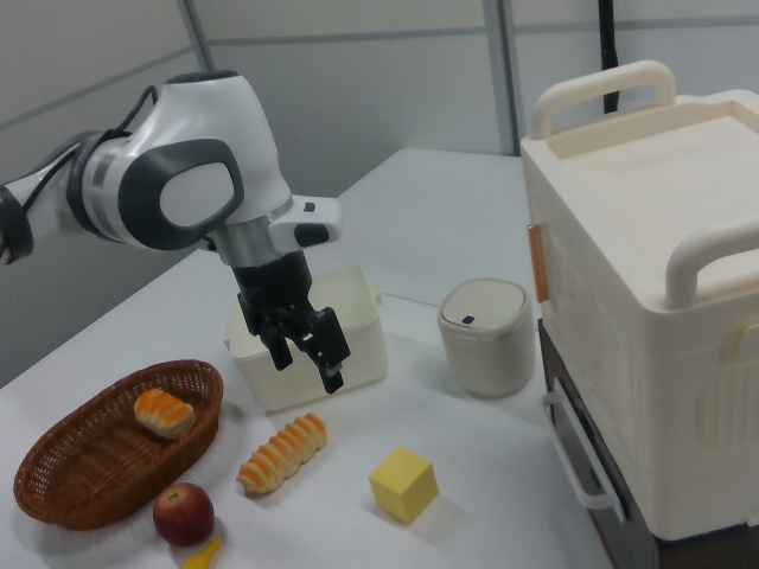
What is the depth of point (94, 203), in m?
0.622
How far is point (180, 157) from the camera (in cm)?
60.2
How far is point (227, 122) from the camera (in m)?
0.637
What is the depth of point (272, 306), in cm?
73.1
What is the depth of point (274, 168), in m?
0.688
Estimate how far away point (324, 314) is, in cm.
72.8
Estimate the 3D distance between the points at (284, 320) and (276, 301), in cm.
3.5
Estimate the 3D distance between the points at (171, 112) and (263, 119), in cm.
8.8
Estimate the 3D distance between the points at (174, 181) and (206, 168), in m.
0.032
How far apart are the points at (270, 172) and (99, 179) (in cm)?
15.4
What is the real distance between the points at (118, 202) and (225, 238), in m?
0.123
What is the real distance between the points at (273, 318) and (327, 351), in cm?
8.2
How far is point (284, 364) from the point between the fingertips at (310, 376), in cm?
4.4
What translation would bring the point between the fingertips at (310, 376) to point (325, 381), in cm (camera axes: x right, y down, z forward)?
2.1, -0.1, -4.9
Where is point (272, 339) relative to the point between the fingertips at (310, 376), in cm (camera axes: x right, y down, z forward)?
-4.5, -4.1, 0.9
